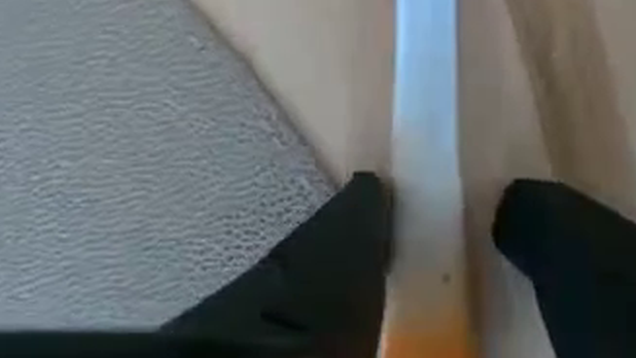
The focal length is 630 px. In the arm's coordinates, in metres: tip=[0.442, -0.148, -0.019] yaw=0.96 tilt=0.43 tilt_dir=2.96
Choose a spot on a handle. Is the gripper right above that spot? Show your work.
Handle: at (428, 199)
Spot straight below the gripper: (463, 193)
Gap right in the picture ≈ -0.003 m
Gap up in the picture ≈ 0.001 m
Picture right, in the arm's axes = (cos(yaw), sin(yaw)) = (cos(0.96), sin(0.96)) = (0.574, 0.819)
Picture up, in the arm's axes = (-sin(yaw), cos(yaw)) = (-0.819, 0.574)
Move = gap right × picture right + gap up × picture up = -0.003 × (0.574, 0.819) + 0.001 × (-0.819, 0.574) = (-0.003, -0.002) m
New position = tip + move = (0.442, -0.148) + (-0.003, -0.002) = (0.439, -0.150) m
Length of the move = √((-0.003)² + (-0.002)²) = 0.004 m
Lined up (within 0.02 m)? 0.004 < 0.02, so yes
